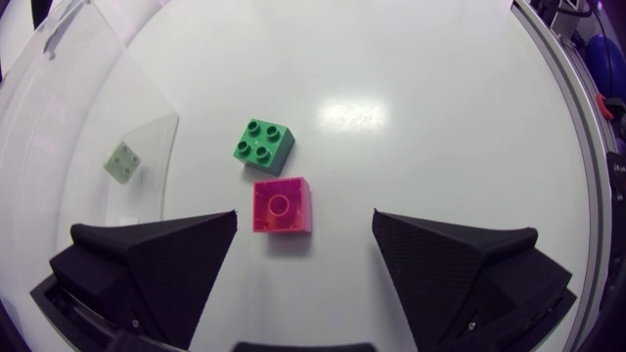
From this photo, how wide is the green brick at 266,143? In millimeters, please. 36
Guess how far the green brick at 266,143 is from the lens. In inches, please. 5.9
